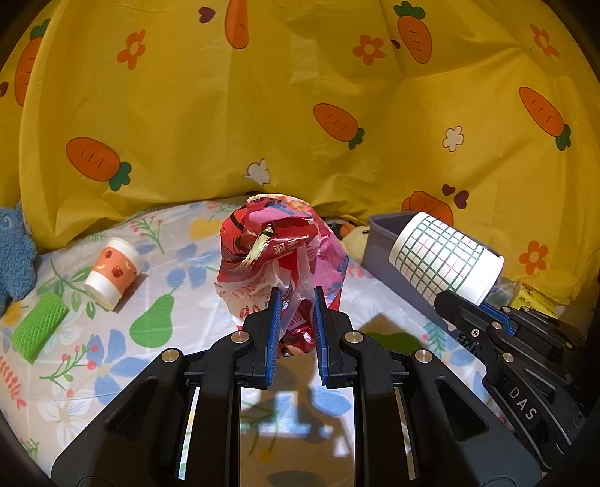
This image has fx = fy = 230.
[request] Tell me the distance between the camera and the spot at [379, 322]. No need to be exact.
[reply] About 27 cm.
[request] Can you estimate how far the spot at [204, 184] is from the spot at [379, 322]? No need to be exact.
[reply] About 39 cm.
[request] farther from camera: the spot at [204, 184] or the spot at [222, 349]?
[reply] The spot at [204, 184].
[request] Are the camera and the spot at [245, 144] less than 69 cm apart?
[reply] Yes.
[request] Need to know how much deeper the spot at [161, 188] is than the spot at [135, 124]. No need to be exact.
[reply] About 9 cm.
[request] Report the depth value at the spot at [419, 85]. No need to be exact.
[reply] About 44 cm.
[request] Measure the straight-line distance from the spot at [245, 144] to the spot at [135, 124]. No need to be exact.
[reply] About 22 cm.
